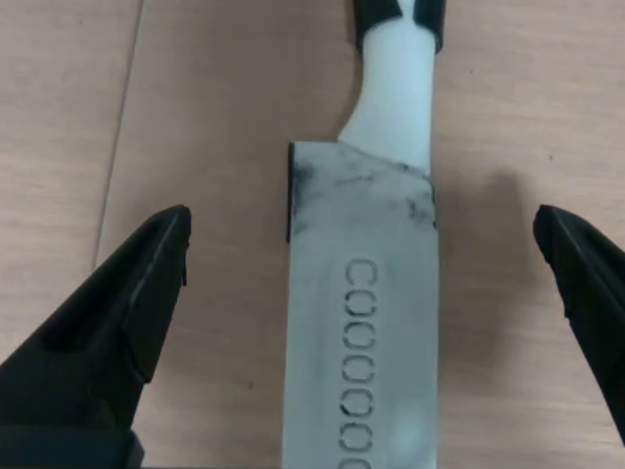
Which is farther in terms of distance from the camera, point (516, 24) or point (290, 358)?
point (516, 24)

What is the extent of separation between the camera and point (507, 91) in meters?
0.157

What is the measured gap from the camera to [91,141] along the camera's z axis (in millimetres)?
152

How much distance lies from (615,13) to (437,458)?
0.170 meters

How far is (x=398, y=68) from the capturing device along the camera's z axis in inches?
5.37

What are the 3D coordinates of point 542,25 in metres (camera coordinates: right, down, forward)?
(0.084, -0.076, 0.163)

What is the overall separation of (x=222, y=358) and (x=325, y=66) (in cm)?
10.2

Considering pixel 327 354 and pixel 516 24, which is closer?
pixel 327 354

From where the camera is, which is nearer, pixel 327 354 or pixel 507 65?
pixel 327 354

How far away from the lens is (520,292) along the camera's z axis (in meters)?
0.142

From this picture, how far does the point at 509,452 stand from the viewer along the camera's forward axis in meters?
0.133

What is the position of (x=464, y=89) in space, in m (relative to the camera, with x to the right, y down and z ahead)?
(0.053, -0.051, 0.157)

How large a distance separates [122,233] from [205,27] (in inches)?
3.05

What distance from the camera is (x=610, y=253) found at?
0.098 metres

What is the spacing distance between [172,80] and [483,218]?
0.114 metres

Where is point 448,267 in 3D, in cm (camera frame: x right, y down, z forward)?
(4.3, 1.0, 14.4)

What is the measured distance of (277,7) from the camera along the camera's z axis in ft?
0.535

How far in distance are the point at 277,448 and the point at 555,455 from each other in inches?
3.23

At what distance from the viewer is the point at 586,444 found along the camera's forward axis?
0.438ft

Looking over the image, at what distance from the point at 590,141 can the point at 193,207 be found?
0.136m

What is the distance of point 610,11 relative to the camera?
0.164 m
